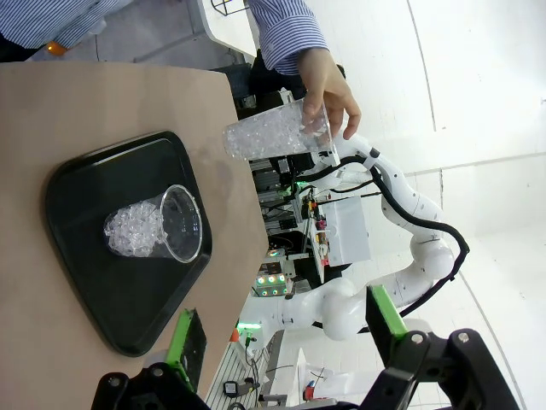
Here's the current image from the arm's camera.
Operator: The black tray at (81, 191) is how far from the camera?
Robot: Depth: 318 millimeters.
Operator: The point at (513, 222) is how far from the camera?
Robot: Depth: 3991 millimeters.
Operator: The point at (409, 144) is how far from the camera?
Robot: Depth: 3926 millimeters.
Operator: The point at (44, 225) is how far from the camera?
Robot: Depth: 260 millimeters.
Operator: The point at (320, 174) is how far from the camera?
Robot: Depth: 802 millimeters.
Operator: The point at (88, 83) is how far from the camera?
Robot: Depth: 327 millimeters.
